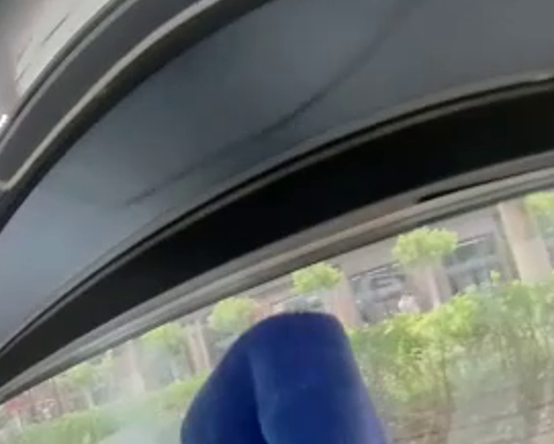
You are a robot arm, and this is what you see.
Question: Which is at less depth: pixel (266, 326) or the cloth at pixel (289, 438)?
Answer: the cloth at pixel (289, 438)

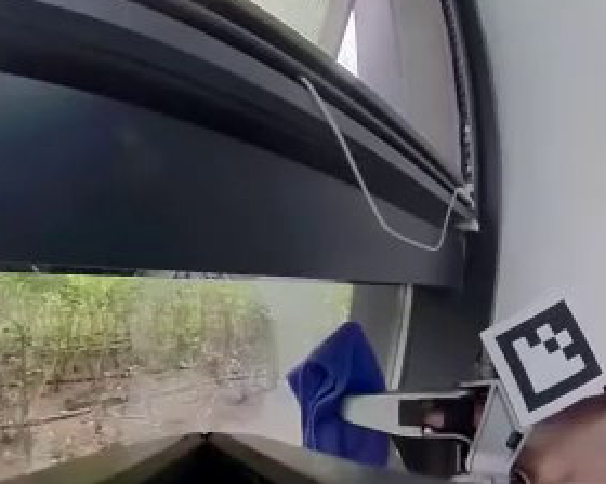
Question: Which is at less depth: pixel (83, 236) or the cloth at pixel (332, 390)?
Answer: pixel (83, 236)

